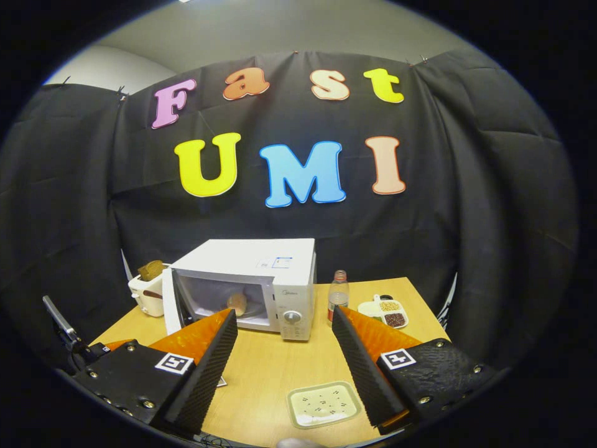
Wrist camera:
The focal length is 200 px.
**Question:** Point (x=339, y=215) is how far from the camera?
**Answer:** 0.849 m

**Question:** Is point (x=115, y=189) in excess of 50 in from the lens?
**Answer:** nope

